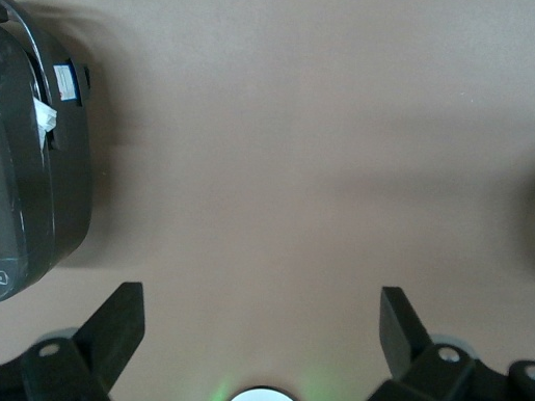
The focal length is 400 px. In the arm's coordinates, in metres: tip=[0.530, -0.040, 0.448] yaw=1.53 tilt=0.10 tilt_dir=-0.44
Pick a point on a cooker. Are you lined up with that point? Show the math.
Cooker: pixel (9, 183)
Spot straight below the gripper: (293, 142)
Gap right in the picture ≈ -0.303 m
Gap up in the picture ≈ -0.009 m
Picture right, in the arm's axes = (cos(yaw), sin(yaw)) = (cos(1.53), sin(1.53)) = (0.041, 0.999)
Picture up, in the arm's axes = (-sin(yaw), cos(yaw)) = (-0.999, 0.041)
Move = gap right × picture right + gap up × picture up = -0.303 × (0.041, 0.999) + (-0.009) × (-0.999, 0.041) = (-0.003, -0.303) m
Target = tip + move = (0.530, -0.040) + (-0.003, -0.303) = (0.527, -0.343) m
Length of the move = √((-0.003)² + (-0.303)²) = 0.303 m
Lined up (within 0.02 m)? 0.303 ≥ 0.02, so no
